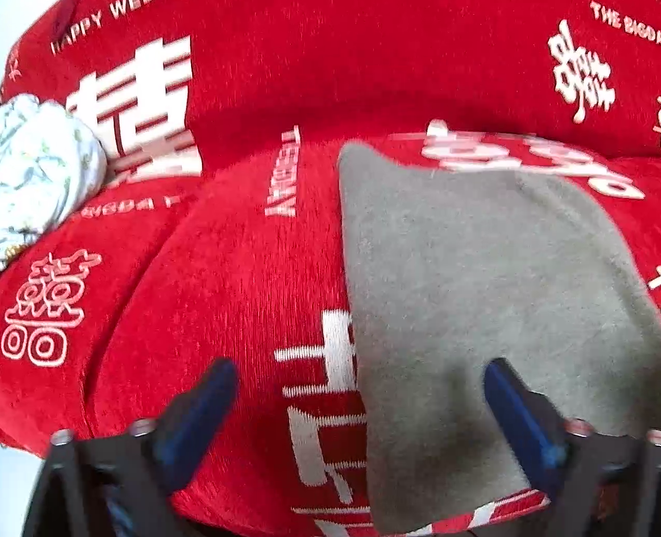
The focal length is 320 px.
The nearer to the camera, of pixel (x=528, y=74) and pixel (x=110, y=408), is pixel (x=110, y=408).
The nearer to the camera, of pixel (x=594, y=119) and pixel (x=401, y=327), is pixel (x=401, y=327).
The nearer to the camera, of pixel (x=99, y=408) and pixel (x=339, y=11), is pixel (x=99, y=408).
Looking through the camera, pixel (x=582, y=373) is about 12.3cm away.
